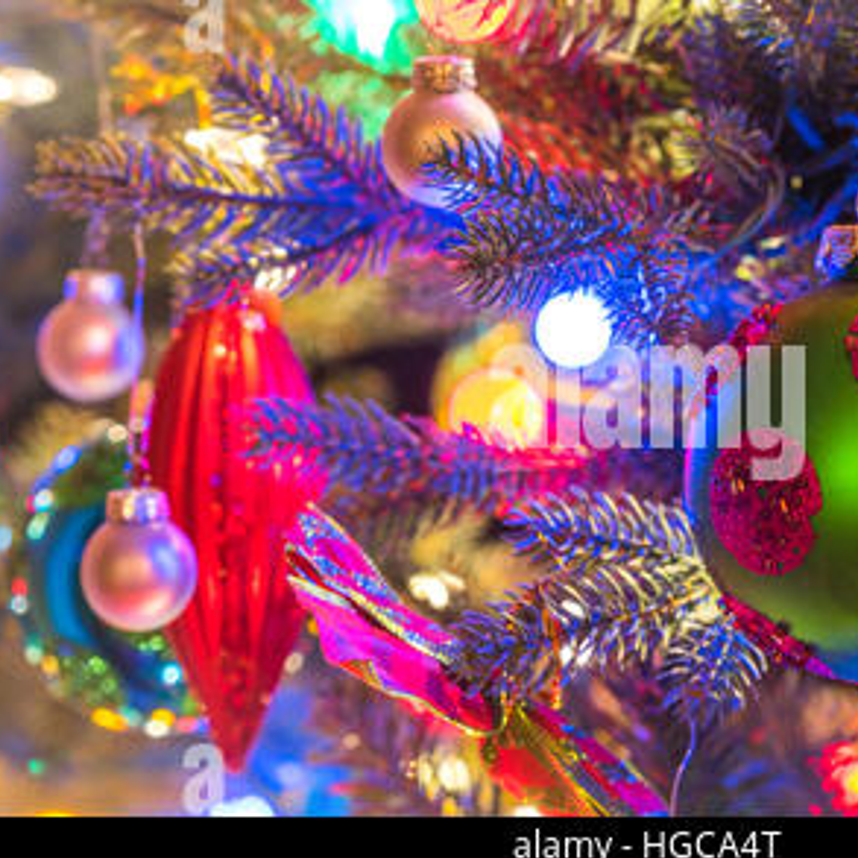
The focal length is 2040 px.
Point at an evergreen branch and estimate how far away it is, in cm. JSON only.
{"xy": [244, 197], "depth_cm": 43.1}
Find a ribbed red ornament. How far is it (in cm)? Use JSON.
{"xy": [229, 510], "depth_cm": 46.6}
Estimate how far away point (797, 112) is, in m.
0.434
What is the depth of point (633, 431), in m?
0.438
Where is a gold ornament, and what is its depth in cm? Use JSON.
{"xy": [434, 124], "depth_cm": 40.2}
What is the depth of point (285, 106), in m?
0.417
